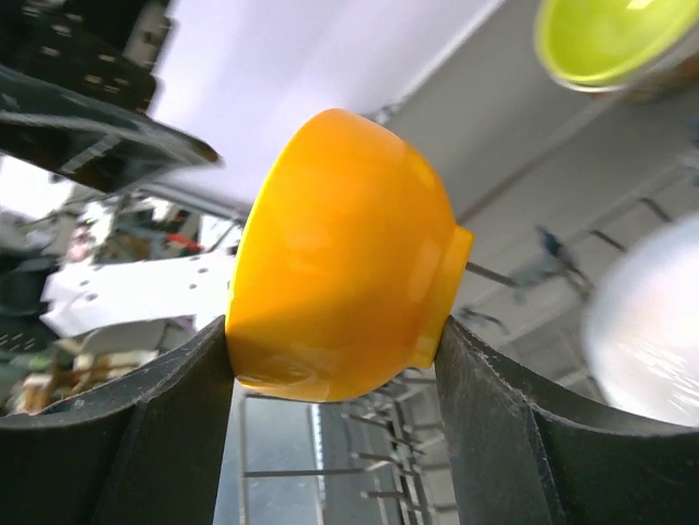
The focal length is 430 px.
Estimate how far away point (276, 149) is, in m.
0.74
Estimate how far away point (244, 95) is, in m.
0.64
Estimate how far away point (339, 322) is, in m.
0.12
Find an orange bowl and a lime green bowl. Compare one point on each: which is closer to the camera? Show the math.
Orange bowl: pixel (344, 263), depth: about 11.7 cm
Lime green bowl: pixel (612, 39), depth: about 30.3 cm
Compare the depths: 11.7 < 30.3
Closer to the camera: orange bowl
